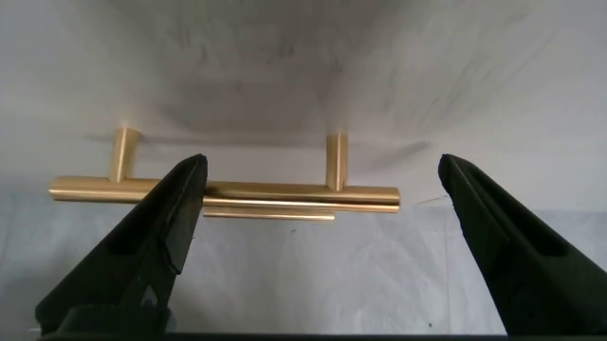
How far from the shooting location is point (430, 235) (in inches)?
21.46

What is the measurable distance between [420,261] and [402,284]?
0.051 metres

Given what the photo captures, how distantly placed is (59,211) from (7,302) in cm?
16.5

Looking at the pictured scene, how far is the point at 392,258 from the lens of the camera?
53.9 centimetres

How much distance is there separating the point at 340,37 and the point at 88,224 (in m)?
0.608

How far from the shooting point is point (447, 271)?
53.4 cm

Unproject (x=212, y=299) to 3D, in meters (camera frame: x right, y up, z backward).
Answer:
(-0.153, -0.222, -0.521)

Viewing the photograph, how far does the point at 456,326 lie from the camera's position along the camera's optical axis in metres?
0.514

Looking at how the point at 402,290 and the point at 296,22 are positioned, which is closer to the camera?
the point at 296,22

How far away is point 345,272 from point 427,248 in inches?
5.91

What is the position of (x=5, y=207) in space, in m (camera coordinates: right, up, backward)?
(-0.534, -0.069, -0.546)

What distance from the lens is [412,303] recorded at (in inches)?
20.57

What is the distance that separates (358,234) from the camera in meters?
0.546

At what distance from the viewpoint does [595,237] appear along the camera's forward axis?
21.33 inches

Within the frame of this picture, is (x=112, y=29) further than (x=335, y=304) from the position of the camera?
No

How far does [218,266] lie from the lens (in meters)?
0.533

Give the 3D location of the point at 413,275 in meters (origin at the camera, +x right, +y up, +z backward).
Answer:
(0.191, -0.184, -0.533)

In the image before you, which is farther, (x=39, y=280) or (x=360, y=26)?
(x=39, y=280)

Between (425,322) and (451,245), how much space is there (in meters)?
0.138

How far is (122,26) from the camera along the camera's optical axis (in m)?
0.100

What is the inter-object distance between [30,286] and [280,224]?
0.439 meters
